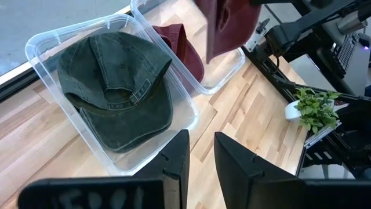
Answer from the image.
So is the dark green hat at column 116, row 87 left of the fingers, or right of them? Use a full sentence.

The side of the gripper that the dark green hat at column 116, row 87 is on is the left.

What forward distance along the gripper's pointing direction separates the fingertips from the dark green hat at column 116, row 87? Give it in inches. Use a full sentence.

Measured along the approach axis, the fingertips are short of the dark green hat at column 116, row 87 by 9.3 in.

